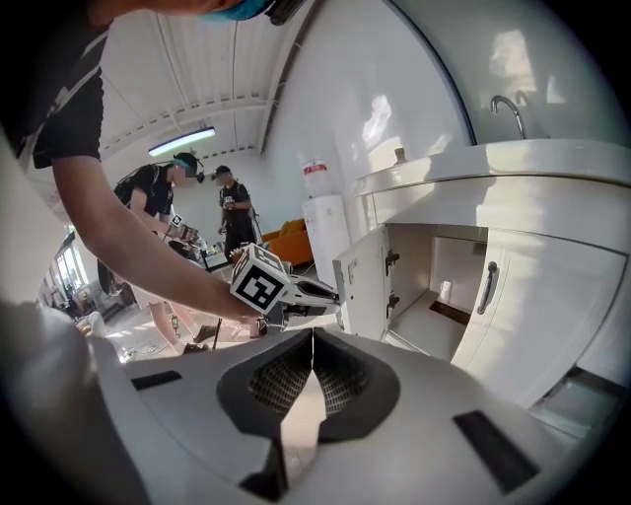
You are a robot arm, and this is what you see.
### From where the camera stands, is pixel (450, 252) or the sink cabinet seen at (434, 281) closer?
pixel (450, 252)

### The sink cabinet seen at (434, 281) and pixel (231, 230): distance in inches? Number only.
87.2

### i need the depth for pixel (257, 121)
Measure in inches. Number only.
98.0

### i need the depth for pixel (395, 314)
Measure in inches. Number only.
22.4

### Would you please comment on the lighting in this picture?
The room is brightly lit, with patches of strong light falling on the wall and the white surfaces.

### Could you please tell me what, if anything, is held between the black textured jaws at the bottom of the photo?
Nothing that I can see.

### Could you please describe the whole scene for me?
This is a wide, fisheye-style view of a bright indoor room, with a white cabinet on the right that has one door open and a curved tap above it. On the left, a person's arm reaches in with a hand-held device bearing a black-and-white square marker. Two more people in dark tops stand in the background, near something orange and a white water dispenser-like unit.

